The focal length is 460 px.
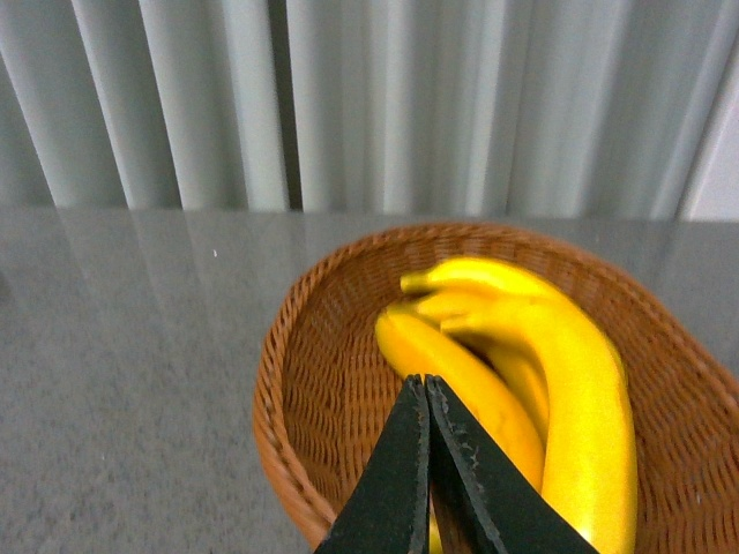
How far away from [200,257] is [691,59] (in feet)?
1.98

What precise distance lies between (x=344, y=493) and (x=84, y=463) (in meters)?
0.17

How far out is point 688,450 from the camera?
23.9 cm

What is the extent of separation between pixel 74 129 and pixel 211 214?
217mm

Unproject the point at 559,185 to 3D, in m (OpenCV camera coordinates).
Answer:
(0.252, -0.130, 0.611)

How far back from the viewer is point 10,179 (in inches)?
25.87

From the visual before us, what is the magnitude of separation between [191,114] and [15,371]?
38.3 centimetres

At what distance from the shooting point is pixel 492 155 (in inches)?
23.06

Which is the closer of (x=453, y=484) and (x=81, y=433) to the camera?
(x=453, y=484)

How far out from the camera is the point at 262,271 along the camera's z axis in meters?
0.48

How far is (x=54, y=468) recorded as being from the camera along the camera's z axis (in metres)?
0.27

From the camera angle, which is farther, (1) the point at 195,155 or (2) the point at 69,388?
(1) the point at 195,155

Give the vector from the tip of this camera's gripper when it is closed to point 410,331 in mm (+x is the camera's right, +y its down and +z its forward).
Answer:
(20, 11, 212)

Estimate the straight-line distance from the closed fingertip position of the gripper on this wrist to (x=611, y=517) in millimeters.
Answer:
130

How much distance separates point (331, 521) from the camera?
167mm

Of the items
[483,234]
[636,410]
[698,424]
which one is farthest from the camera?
[483,234]

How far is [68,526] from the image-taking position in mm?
244

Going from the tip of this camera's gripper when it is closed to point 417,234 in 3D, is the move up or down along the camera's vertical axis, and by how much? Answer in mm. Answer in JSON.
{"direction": "up", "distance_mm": 64}

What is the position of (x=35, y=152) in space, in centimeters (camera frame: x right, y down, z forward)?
(-47.3, -18.3, 64.3)

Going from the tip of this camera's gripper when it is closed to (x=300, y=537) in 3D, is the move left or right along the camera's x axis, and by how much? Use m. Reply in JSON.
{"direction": "left", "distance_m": 0.044}

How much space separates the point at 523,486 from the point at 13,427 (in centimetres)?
35.4

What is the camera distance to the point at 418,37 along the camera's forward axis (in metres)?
0.52

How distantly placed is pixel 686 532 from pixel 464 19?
1.714ft

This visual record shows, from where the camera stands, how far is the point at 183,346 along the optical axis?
373 mm

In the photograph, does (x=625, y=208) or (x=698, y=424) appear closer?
(x=698, y=424)

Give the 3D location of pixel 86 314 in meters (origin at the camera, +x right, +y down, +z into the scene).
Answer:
(-0.258, 0.029, 0.414)

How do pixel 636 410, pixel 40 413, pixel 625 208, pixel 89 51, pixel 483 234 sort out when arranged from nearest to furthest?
1. pixel 636 410
2. pixel 40 413
3. pixel 483 234
4. pixel 89 51
5. pixel 625 208
